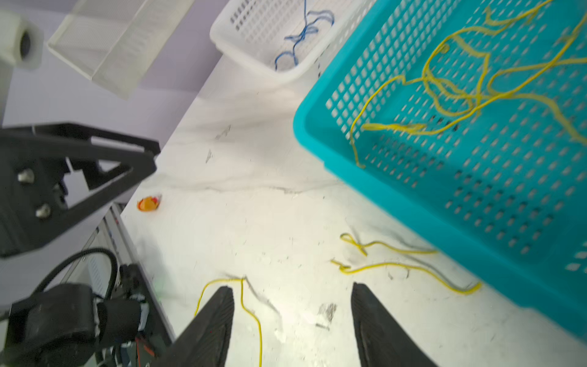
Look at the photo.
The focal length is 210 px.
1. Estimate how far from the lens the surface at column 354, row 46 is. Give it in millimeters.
It's 207 mm away.
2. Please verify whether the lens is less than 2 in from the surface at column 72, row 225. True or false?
false
